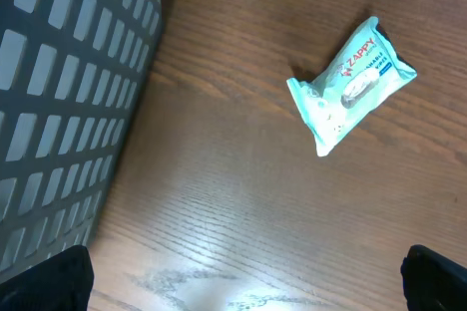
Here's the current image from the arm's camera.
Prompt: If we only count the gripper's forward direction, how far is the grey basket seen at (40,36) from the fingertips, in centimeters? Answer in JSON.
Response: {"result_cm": 9.6}

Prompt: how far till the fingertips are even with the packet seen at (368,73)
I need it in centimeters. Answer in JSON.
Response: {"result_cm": 22.7}

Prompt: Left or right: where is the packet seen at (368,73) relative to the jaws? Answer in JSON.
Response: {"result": "right"}

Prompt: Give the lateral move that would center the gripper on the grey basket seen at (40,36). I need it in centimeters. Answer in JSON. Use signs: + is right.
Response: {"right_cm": -10.0}

